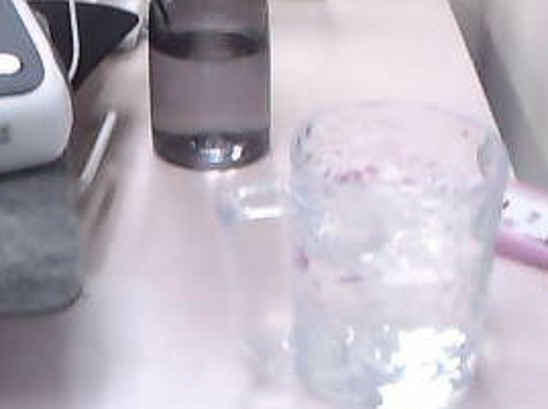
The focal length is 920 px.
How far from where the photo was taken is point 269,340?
398 mm

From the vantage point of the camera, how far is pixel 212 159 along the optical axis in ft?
1.73

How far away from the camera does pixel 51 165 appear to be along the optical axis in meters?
0.39

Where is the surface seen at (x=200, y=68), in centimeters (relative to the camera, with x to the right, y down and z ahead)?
(-4.0, -7.5, 50.1)

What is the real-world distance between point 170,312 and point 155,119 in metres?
0.15

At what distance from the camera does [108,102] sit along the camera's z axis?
0.61 m

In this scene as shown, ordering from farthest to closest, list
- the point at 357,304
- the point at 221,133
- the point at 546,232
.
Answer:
the point at 221,133, the point at 546,232, the point at 357,304

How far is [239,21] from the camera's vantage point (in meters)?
0.49

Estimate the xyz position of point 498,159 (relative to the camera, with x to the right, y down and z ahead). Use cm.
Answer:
(8.0, -1.6, 33.9)

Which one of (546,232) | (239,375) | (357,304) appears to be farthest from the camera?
(546,232)

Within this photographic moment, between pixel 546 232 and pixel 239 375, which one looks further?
pixel 546 232

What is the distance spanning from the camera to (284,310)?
417mm

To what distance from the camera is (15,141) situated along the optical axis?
0.37m

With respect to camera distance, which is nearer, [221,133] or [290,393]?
[290,393]

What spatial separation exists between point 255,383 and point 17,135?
0.14 meters

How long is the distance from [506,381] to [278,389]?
90 millimetres

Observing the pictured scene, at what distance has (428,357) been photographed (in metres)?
0.35

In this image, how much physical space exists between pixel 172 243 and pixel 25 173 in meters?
0.10

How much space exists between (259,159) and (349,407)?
209mm

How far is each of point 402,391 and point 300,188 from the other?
9.1cm

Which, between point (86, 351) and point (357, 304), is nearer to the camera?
point (357, 304)

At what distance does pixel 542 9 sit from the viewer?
2.033ft

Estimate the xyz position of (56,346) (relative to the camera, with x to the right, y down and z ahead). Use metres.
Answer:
(-0.092, 0.060, 0.392)
